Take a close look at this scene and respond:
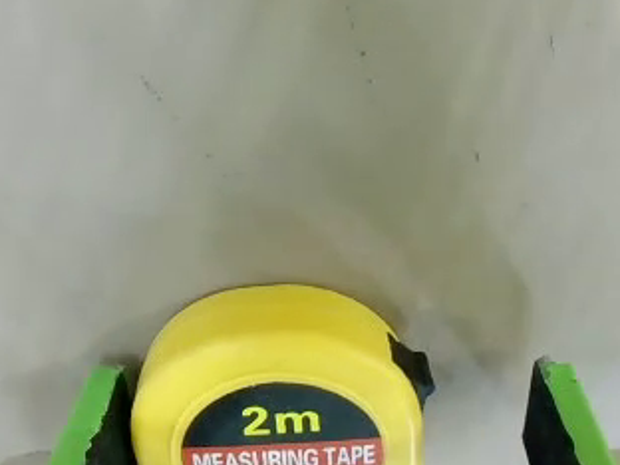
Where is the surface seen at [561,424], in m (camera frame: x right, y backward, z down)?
(0.042, -0.114, 0.033)

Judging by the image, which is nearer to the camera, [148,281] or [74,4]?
[74,4]

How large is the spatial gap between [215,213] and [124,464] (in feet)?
0.180

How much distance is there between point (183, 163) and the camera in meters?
0.132

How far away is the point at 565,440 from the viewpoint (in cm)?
11.2

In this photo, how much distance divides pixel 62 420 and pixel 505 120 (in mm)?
121

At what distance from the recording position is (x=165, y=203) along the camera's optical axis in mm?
136

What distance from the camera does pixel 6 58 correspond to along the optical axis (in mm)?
121

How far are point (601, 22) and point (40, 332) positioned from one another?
0.429 ft

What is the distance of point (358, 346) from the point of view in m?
0.131

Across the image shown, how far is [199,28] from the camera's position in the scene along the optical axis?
12.0cm

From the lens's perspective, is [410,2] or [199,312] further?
[199,312]

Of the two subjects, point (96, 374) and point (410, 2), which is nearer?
point (410, 2)

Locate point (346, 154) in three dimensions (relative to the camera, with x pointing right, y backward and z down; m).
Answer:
(0.007, -0.132, -0.014)

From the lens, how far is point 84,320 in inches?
5.84

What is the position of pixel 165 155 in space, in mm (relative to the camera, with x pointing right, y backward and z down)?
(-27, -131, -14)

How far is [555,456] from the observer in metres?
0.116

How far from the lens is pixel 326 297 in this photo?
14.0 cm

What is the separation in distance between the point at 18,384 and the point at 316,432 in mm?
72

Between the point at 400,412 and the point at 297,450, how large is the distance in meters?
0.021
